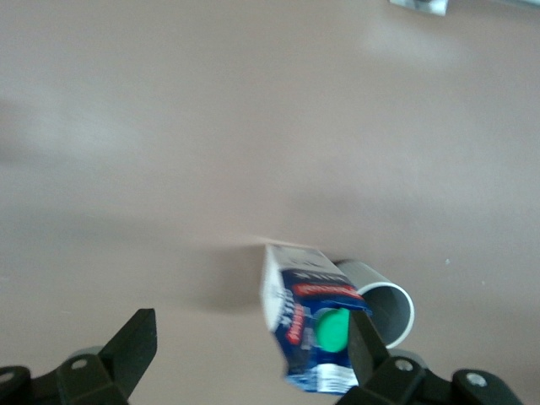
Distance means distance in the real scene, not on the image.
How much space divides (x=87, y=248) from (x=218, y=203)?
0.18m

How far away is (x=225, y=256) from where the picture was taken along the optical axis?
435 mm

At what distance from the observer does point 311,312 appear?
264mm

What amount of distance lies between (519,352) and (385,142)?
399 millimetres

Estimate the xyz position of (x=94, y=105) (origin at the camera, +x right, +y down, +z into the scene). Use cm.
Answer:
(-21.7, -12.2, 39.4)

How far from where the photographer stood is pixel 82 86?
39.0 cm

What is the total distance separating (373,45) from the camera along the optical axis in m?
0.42

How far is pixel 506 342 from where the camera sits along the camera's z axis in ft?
1.65

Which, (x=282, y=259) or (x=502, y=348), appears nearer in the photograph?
(x=282, y=259)

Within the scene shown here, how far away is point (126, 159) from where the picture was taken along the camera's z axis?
1.332ft

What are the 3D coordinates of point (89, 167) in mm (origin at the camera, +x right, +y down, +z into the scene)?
(-226, -48, 402)

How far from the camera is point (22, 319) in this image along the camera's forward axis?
1.365 feet

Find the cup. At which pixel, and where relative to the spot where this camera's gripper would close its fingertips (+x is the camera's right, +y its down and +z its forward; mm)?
(384, 296), offset (155, 55, 258)

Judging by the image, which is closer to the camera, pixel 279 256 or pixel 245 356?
pixel 279 256

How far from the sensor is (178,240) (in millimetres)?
426

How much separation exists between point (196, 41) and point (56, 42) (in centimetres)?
16.1

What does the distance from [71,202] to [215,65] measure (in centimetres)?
24.8

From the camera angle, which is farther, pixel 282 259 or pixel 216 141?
pixel 216 141

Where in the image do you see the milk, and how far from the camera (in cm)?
(310, 329), 26.3 cm
